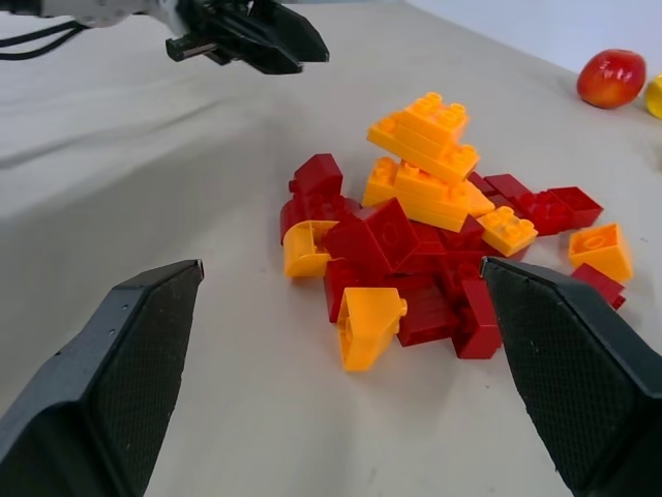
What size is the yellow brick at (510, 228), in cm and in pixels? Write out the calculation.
True size ~ 3.2 cm
Edge pixels: (485, 241), (527, 220)
Size in pixels = sqrt((527 - 485)**2 + (241 - 220)**2) = 47 px
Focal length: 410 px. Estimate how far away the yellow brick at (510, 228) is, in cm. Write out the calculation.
Depth = focal length * true size / size in pixels = 410 * 3.2 / 47 = 27.9 cm
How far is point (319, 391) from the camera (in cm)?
19.9
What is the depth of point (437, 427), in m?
0.19
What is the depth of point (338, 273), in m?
0.23
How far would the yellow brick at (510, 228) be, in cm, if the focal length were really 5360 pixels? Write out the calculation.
Depth = focal length * true size / size in pixels = 5360 * 3.2 / 47 = 364.9 cm
